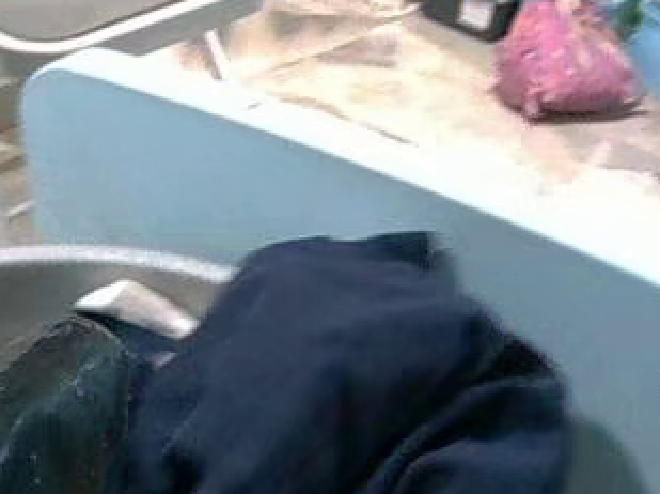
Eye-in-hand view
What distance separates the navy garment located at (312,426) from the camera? About 0.261m.
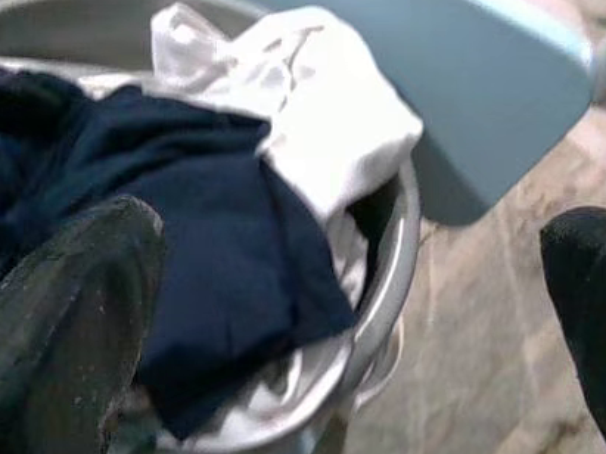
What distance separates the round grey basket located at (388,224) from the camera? About 0.356m.
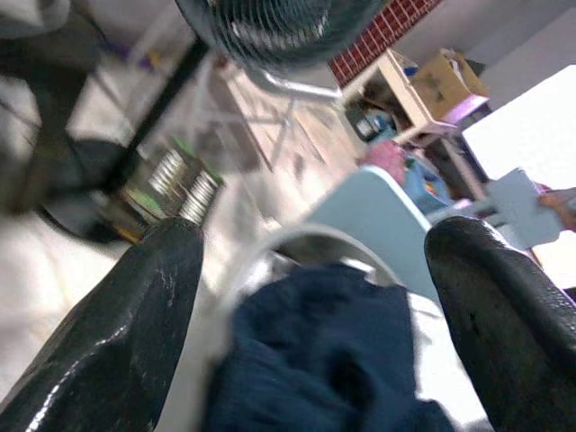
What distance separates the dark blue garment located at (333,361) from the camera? About 0.264m.
